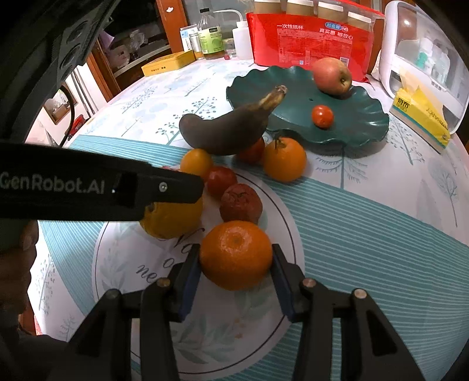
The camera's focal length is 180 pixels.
**To bring the orange @ (235, 257) toward the apple @ (331, 74), should the gripper drag it rightward in the image?**
yes

**Name the side of the apple @ (331, 74) where the orange @ (235, 257) is, left or right.**
left

